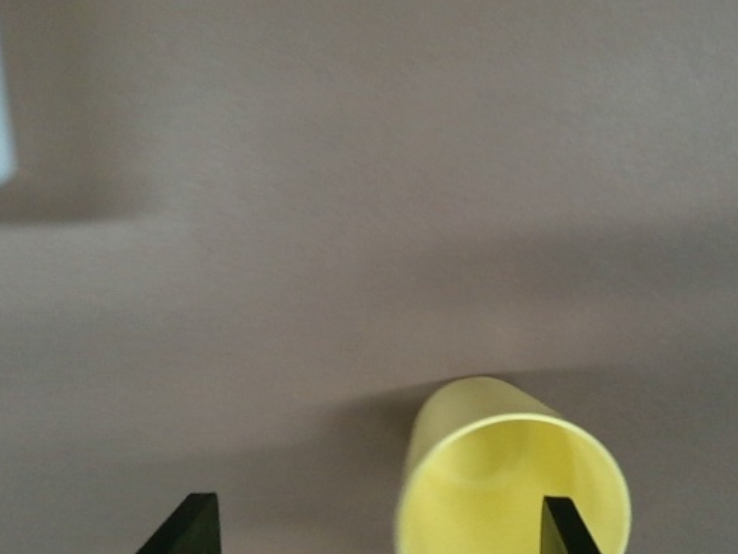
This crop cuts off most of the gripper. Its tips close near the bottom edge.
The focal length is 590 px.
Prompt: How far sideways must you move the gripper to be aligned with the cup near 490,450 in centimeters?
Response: Right by 4 centimeters

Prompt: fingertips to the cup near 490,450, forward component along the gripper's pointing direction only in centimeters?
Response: 10 centimeters

